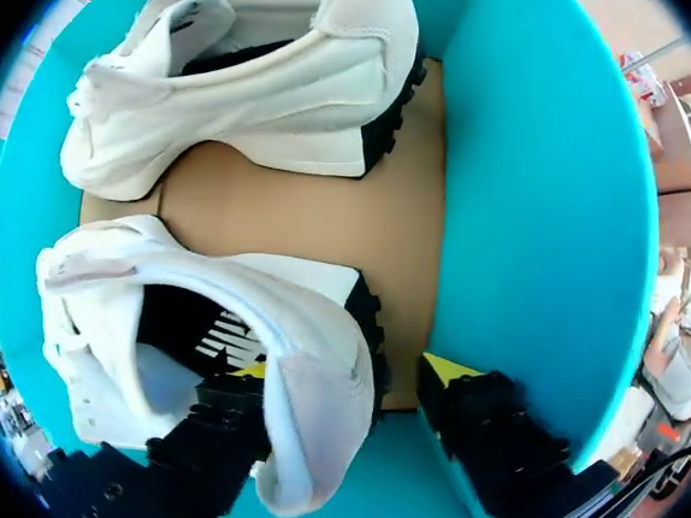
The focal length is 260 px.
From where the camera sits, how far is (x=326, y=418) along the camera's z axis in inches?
2.58

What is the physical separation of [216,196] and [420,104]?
0.520 feet

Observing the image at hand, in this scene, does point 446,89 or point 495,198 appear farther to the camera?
point 446,89

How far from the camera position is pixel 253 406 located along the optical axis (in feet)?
0.22

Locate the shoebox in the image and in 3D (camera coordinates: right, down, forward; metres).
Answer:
(541, 206), at (0.066, -0.018, 0.066)

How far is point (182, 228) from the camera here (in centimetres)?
15.7

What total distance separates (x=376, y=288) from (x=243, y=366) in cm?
9.2

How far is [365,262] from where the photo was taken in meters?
0.16

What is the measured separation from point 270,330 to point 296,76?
0.08 meters

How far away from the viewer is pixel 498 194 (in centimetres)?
9.4

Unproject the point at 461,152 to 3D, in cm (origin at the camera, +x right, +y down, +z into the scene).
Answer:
(6.9, -6.4, 13.2)

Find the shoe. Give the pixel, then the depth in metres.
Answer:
(294,348), 0.068 metres

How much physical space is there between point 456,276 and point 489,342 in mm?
50

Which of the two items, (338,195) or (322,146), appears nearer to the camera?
(322,146)

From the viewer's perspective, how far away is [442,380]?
8.2cm

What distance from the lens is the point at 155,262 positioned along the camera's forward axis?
7.2 cm

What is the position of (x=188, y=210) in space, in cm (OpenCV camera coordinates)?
(-11.3, -3.5, 15.6)

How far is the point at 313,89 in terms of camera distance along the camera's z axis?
7.8 centimetres

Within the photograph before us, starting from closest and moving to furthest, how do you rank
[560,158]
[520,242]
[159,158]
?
[560,158], [520,242], [159,158]
